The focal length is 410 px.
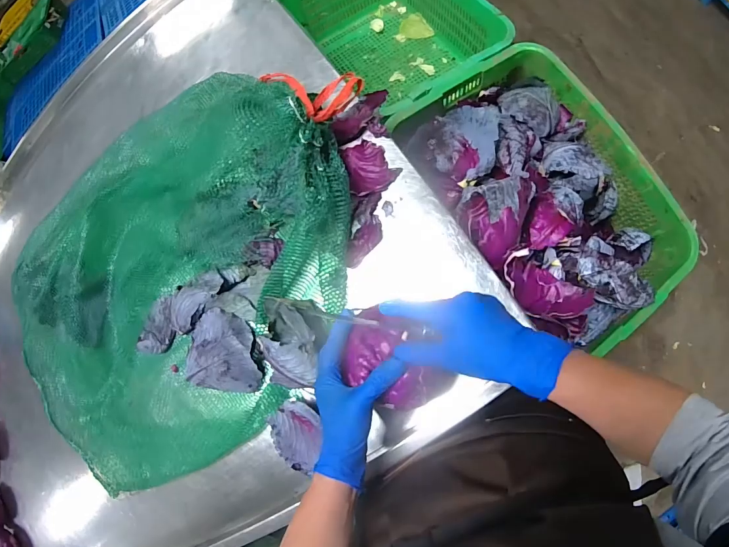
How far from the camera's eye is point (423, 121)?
776 mm

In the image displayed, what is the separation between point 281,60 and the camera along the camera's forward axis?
0.65m

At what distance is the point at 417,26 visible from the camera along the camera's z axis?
3.852 feet

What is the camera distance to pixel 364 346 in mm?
418

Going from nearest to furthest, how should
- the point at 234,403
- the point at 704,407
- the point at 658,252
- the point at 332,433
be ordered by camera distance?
1. the point at 704,407
2. the point at 332,433
3. the point at 234,403
4. the point at 658,252

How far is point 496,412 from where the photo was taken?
0.44 metres

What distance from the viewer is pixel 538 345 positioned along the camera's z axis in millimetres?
346

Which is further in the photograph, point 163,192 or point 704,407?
point 163,192

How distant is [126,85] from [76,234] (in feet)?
1.32

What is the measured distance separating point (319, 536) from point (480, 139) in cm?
65.3

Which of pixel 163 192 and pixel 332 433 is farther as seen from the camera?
pixel 163 192

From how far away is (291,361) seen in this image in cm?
52.9

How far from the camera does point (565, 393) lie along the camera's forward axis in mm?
305

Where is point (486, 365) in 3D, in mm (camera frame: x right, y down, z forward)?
(112, 87, 358)

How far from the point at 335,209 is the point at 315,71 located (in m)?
0.29

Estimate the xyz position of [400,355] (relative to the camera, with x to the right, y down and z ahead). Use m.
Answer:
(0.035, 0.081, 0.394)

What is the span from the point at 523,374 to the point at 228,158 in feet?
1.34

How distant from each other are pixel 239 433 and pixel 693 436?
56.3 cm

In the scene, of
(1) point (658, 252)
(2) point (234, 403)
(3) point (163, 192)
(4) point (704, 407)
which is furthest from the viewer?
(1) point (658, 252)

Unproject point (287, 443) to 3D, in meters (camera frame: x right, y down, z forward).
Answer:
(-0.117, 0.242, 0.540)

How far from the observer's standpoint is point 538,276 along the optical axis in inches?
24.92

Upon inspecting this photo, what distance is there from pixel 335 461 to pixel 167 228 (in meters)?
0.46

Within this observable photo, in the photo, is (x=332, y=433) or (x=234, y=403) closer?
(x=332, y=433)
